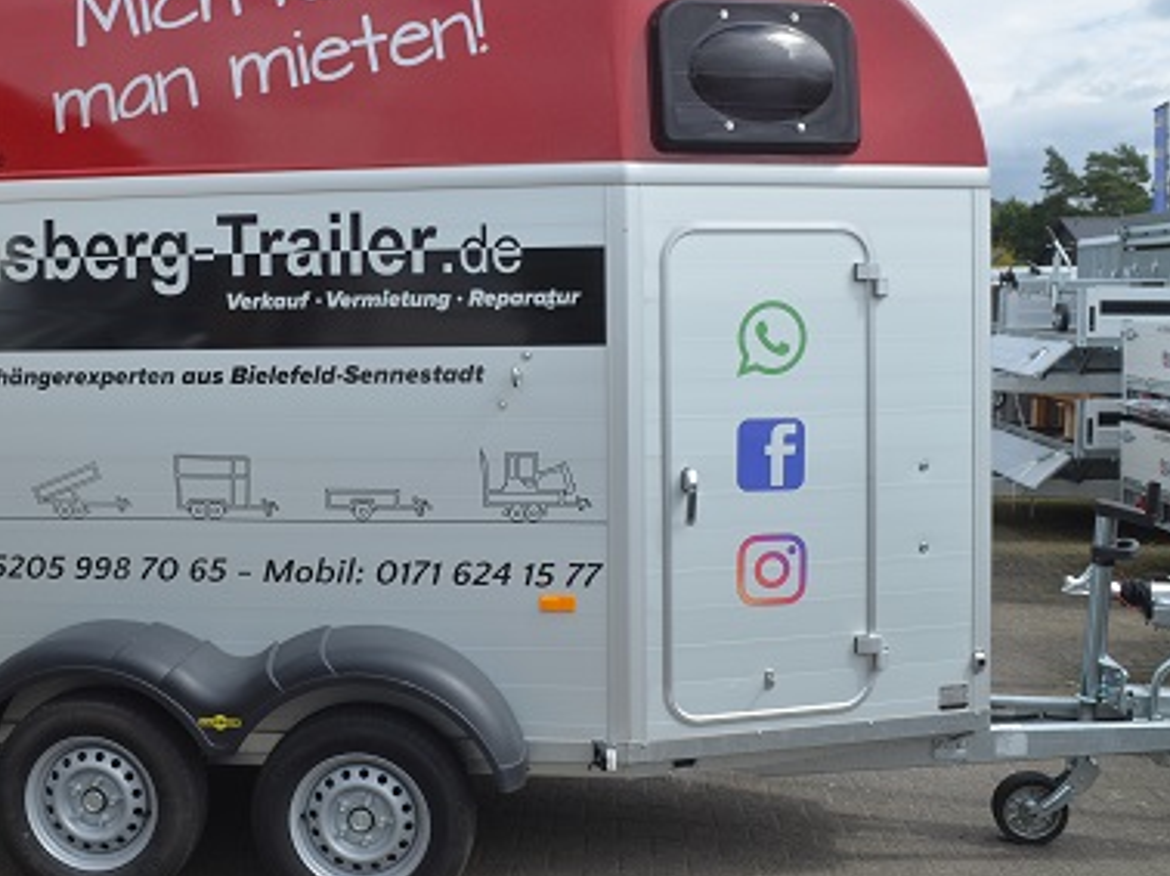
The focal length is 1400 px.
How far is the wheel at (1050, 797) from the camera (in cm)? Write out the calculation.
Endpoints: (996, 784), (1092, 784)
Physical span ≈ 29.4 cm
Apparent span = 1092 − 996 = 96 px
Depth = focal length × physical span ÷ apparent span = 1400 × 29.4 ÷ 96 = 428.8 cm
